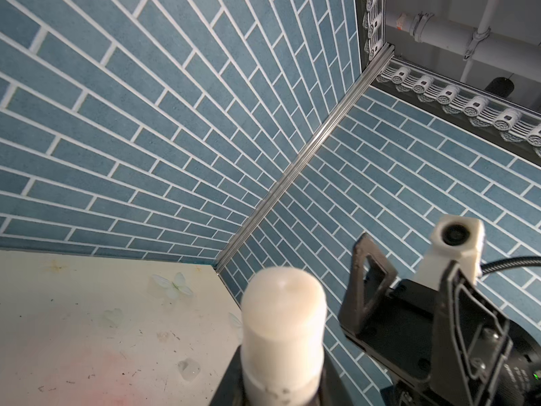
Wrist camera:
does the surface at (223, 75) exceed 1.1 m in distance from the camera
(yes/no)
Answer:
No
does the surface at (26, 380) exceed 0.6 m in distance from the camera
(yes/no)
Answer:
No
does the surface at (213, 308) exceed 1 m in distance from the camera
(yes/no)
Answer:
No
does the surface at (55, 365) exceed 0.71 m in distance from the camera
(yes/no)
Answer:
No
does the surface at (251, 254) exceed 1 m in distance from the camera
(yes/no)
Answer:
No
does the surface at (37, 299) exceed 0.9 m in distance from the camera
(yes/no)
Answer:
No
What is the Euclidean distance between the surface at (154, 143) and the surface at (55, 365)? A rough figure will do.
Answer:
0.38 m
